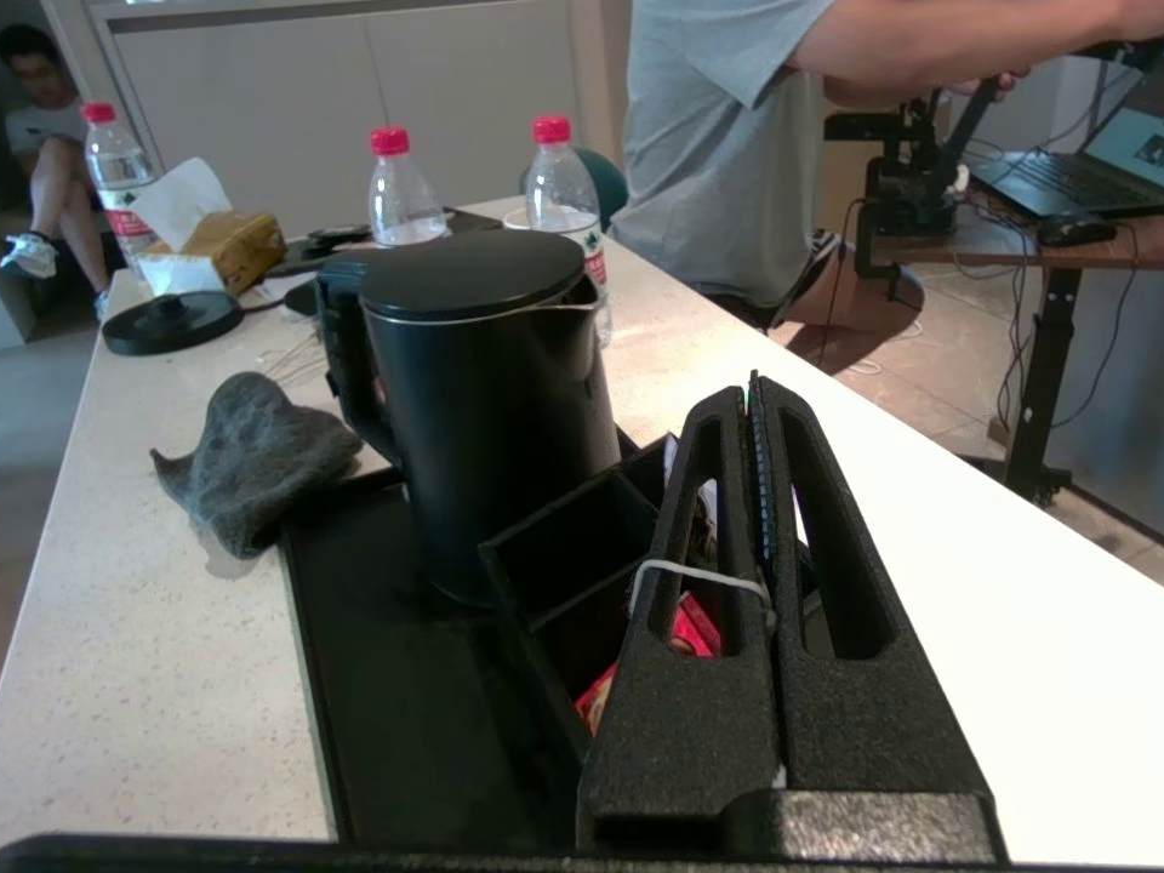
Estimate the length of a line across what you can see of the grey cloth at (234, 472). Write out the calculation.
Actual span ≈ 11.2 cm
Edge pixels: (191, 516), (300, 407)
Apparent span = √((300 - 191)² + (516 - 407)²) = 154 px
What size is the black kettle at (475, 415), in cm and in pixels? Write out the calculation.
Actual span ≈ 16.6 cm
Edge pixels: (447, 237), (494, 532)
Apparent span = √((494 - 447)² + (532 - 237)²) = 299 px
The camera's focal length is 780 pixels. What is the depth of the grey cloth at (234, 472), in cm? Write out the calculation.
Depth = focal length × actual span / apparent span = 780 × 11.2 / 154 = 56.7 cm
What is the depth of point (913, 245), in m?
1.14
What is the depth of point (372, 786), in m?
0.36
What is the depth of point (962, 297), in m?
2.60
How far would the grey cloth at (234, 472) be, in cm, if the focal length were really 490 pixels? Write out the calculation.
Depth = focal length × actual span / apparent span = 490 × 11.2 / 154 = 35.6 cm
